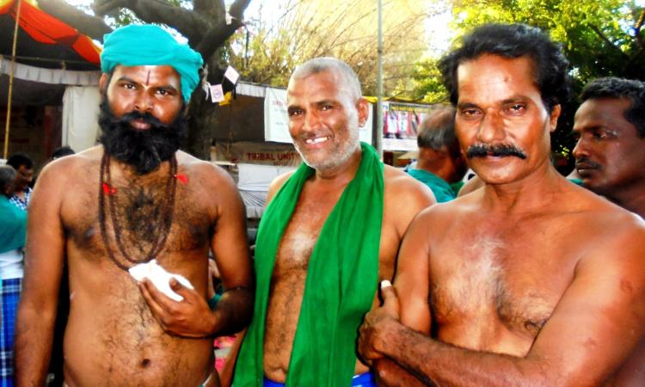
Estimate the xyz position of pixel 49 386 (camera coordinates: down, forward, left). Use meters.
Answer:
(1.56, 4.61, 2.21)

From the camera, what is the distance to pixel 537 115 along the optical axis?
2.04 metres

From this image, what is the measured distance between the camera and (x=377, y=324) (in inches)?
81.5

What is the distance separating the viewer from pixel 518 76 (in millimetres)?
2035

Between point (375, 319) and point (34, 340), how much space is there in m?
1.48

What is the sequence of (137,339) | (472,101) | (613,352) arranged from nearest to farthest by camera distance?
(613,352) < (472,101) < (137,339)

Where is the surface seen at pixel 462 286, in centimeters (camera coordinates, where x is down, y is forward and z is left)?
(34, 208, -51)

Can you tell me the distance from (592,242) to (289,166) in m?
11.5

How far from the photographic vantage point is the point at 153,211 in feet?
8.73

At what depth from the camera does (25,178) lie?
698cm

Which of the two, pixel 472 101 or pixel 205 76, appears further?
pixel 205 76

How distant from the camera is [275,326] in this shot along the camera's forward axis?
9.48ft

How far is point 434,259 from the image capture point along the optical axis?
220 centimetres

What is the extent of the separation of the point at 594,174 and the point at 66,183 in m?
2.81

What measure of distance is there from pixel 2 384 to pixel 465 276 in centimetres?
417

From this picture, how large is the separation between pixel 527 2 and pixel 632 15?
2364mm

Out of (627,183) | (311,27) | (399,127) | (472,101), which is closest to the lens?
(472,101)

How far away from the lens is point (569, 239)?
1901 millimetres

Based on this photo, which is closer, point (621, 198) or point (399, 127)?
point (621, 198)

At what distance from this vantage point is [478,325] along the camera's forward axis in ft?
6.56

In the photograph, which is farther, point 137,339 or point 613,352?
point 137,339

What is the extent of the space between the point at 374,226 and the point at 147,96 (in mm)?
1254

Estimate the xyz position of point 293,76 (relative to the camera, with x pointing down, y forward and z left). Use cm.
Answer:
(-66, 319, 16)
